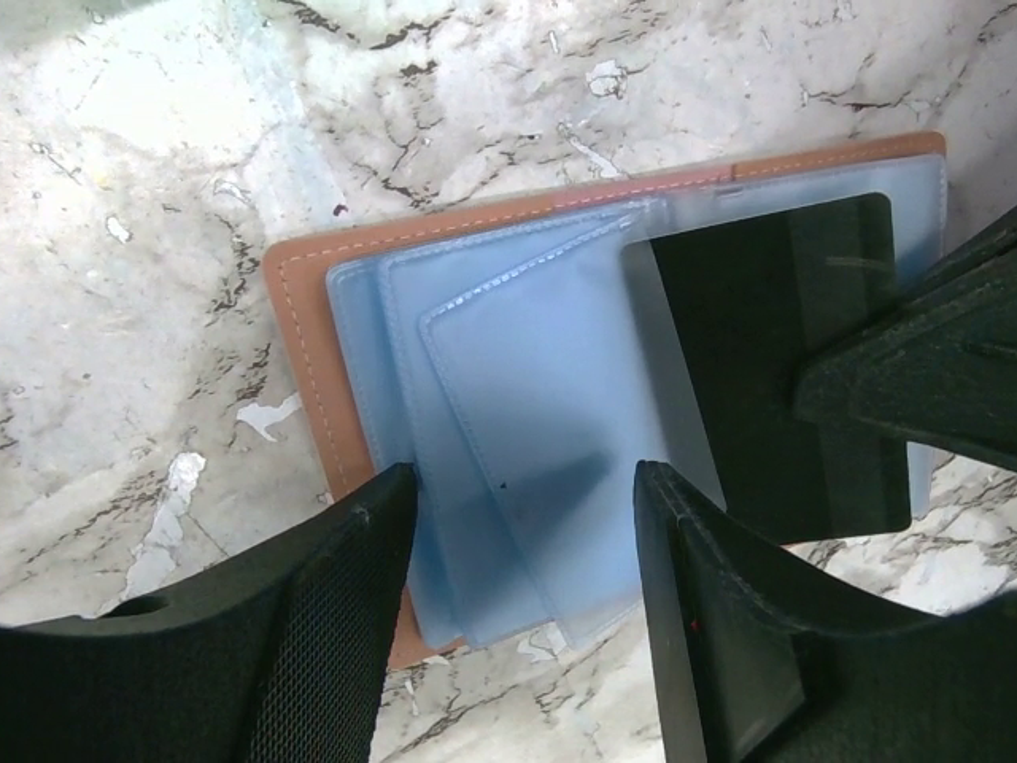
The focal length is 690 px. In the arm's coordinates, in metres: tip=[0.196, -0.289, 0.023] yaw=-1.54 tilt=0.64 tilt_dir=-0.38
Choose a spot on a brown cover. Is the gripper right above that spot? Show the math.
Brown cover: pixel (301, 258)
Where the gripper would land: (516, 462)
Gap right in the picture ≈ -0.042 m
Gap up in the picture ≈ 0.047 m
Picture right, in the arm's axes = (cos(yaw), sin(yaw)) = (cos(-1.54), sin(-1.54)) = (0.031, -1.000)
Picture up, in the arm's axes = (-sin(yaw), cos(yaw)) = (1.000, 0.031)
Move = gap right × picture right + gap up × picture up = -0.042 × (0.031, -1.000) + 0.047 × (1.000, 0.031) = (0.046, 0.043) m
Goal = tip + move = (0.196, -0.289) + (0.046, 0.043) = (0.242, -0.246) m
Distance to move = √(0.046² + 0.043²) = 0.063 m
Lined up (within 0.02 m)? 0.063 ≥ 0.02, so no
